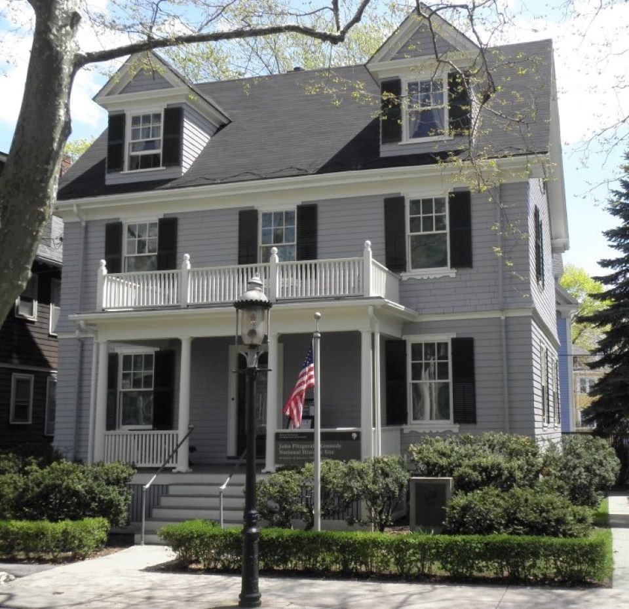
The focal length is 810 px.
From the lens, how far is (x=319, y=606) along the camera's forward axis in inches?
364

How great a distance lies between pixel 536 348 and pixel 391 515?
5.43 m

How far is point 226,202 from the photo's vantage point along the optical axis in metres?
18.7

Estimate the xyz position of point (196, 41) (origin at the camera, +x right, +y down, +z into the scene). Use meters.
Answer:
(-1.61, -3.61, 11.16)

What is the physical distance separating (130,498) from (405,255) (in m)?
7.46

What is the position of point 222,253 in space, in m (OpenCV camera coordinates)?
(-2.11, -1.16, 18.62)

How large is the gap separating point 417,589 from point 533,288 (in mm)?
9024

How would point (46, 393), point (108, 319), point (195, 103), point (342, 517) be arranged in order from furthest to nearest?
1. point (46, 393)
2. point (195, 103)
3. point (108, 319)
4. point (342, 517)

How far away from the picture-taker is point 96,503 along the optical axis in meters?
13.8

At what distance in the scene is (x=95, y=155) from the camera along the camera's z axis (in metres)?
21.4

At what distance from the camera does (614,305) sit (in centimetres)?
2383

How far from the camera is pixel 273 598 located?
9.66m

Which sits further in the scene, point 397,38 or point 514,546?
point 397,38

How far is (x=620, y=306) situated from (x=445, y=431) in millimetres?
9731

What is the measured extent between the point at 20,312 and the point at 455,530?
17.1 meters

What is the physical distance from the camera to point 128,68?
19078 millimetres

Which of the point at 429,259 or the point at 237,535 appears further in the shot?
the point at 429,259

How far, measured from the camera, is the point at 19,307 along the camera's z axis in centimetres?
2422

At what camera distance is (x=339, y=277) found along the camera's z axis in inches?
618

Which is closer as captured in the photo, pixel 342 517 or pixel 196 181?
pixel 342 517

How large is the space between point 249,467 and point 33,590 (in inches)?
138

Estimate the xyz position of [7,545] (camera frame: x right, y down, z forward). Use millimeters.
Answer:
(-4801, 3776, 12727)

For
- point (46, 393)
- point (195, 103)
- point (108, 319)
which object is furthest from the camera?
point (46, 393)
